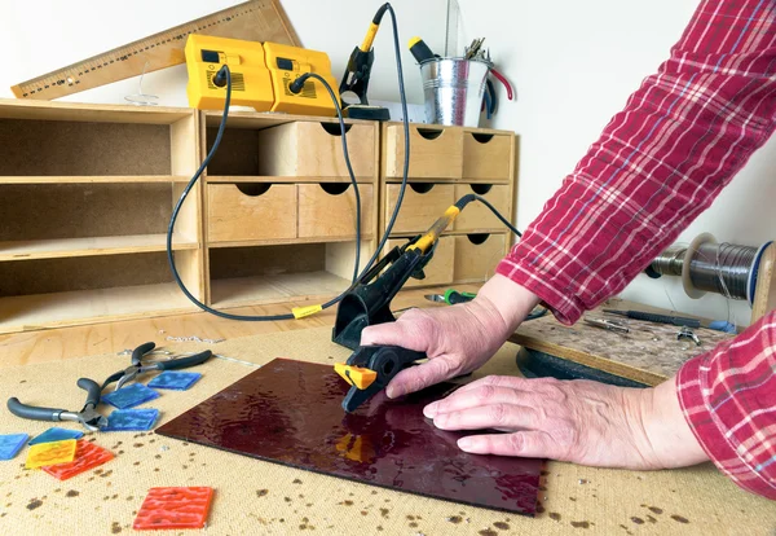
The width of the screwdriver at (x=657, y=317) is 1 centimetre.
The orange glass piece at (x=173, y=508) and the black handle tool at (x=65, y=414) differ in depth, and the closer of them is the orange glass piece.
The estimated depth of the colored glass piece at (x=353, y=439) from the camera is 59 centimetres.
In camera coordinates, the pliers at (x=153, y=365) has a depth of 74 centimetres.
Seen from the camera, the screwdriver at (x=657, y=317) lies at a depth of 84 centimetres.
